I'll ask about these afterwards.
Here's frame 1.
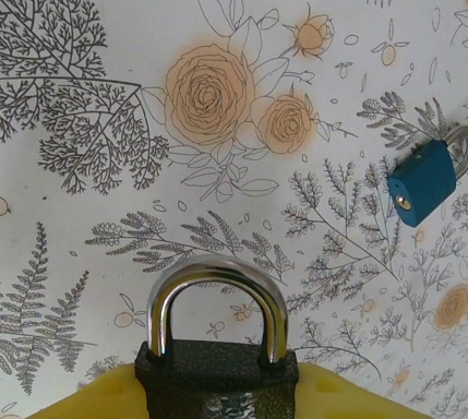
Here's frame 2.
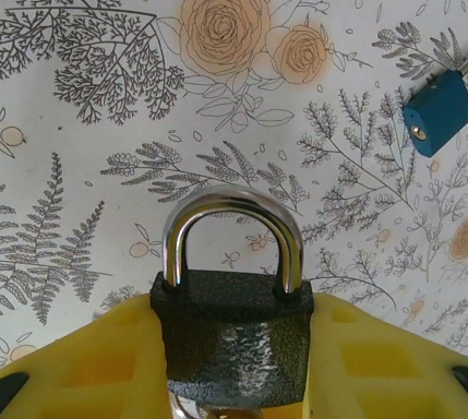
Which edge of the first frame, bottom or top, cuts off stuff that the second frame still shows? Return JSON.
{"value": "bottom"}
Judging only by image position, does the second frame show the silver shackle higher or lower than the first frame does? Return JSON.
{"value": "higher"}
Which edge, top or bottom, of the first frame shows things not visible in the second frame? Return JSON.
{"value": "top"}
